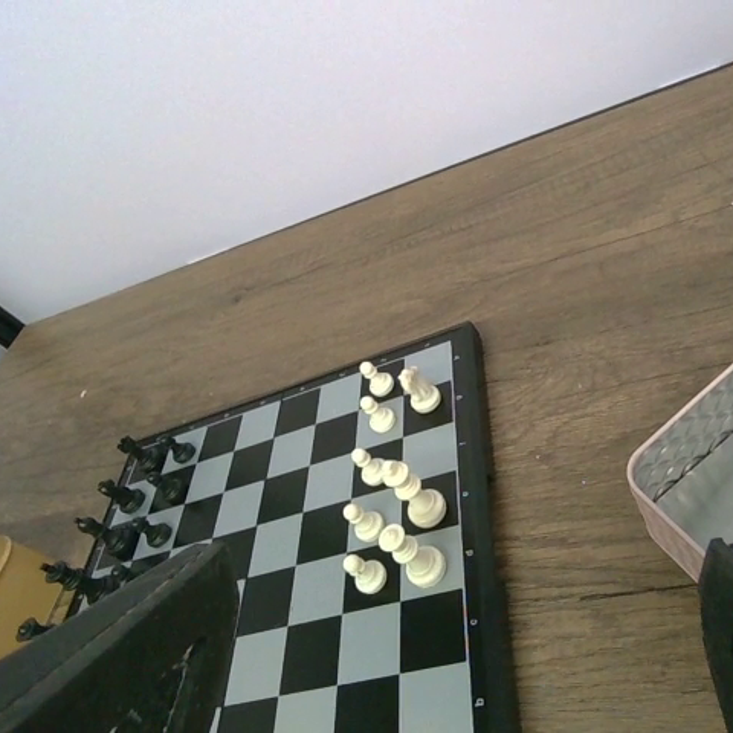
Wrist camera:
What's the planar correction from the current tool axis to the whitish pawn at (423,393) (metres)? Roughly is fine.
Move the gripper 0.02 metres left and 0.09 metres down.
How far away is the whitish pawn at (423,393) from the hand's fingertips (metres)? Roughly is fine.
Around 0.25 metres to the whitish pawn at (423,393).
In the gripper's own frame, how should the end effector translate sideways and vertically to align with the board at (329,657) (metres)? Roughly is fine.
The sideways and vertical offset from the gripper's axis to the board at (329,657) is 0.06 metres left and 0.17 metres down.
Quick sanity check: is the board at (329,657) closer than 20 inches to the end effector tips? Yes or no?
yes
